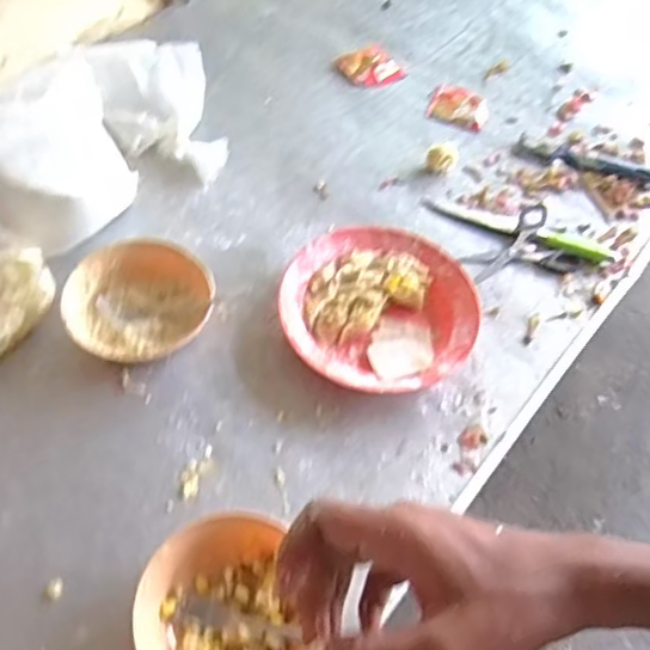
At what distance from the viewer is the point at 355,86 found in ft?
3.185

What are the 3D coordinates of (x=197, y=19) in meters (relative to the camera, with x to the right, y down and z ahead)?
(-0.190, -0.455, 1.008)

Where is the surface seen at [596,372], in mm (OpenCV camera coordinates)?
(620, 108, 1543)

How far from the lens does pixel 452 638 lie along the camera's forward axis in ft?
0.924

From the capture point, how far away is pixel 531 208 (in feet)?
2.773

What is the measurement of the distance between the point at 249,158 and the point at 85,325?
1.009 feet

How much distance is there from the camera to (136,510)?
0.599m

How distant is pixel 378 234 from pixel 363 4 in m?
0.491

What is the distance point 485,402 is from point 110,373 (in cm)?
38.0

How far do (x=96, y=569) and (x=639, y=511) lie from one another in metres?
1.242

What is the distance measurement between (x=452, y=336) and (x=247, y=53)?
533 millimetres

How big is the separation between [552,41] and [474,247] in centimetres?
44.7

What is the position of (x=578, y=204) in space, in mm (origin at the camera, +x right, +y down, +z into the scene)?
(328, -155, 874)

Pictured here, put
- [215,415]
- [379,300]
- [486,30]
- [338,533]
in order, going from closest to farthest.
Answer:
1. [338,533]
2. [215,415]
3. [379,300]
4. [486,30]

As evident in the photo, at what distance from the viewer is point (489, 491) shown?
1.384 meters

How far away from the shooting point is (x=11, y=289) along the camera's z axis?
2.238ft

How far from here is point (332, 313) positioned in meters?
0.706

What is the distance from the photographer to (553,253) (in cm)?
81.6

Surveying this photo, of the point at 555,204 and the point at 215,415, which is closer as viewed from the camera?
the point at 215,415

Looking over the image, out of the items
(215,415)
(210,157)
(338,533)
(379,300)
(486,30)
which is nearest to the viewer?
(338,533)

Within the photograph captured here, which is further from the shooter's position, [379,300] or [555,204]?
[555,204]

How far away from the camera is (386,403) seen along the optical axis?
2.267 ft

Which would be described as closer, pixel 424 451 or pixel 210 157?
pixel 424 451
